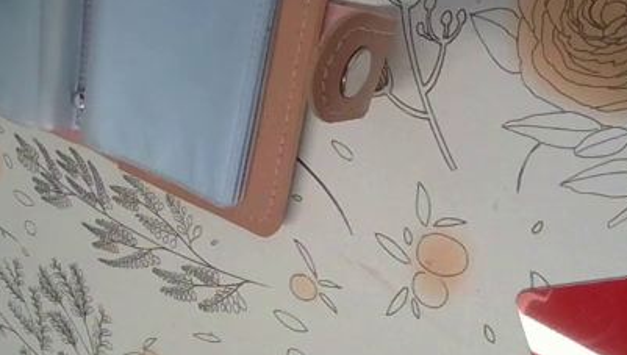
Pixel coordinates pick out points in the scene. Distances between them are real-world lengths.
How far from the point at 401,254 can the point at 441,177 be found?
0.023 meters

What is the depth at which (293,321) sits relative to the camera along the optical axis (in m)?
0.191

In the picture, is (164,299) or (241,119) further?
(164,299)

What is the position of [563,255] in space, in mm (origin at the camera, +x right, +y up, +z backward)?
(54, -17, -149)

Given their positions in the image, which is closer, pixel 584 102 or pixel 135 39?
pixel 584 102

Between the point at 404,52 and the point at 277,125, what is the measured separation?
38 millimetres

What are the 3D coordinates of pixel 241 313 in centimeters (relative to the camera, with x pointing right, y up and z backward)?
(-2.2, -4.1, -20.1)

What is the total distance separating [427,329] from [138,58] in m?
0.107

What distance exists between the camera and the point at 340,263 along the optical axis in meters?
0.179

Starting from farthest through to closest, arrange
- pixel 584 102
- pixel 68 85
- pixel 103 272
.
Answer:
1. pixel 103 272
2. pixel 68 85
3. pixel 584 102

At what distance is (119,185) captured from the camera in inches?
8.46

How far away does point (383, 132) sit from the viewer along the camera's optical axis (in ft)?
0.537

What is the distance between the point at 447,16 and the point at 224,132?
6.6cm

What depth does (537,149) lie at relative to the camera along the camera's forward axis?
0.146 m

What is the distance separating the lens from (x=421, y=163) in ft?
0.527

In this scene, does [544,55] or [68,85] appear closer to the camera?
[544,55]

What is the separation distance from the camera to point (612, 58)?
135 mm

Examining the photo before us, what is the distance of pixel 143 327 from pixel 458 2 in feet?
0.487

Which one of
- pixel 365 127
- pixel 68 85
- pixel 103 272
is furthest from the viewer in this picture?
pixel 103 272

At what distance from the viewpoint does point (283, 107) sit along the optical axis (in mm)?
171

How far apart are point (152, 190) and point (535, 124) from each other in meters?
0.117

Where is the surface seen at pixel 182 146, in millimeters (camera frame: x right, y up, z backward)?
(-37, 9, -187)

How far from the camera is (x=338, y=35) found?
15.3cm
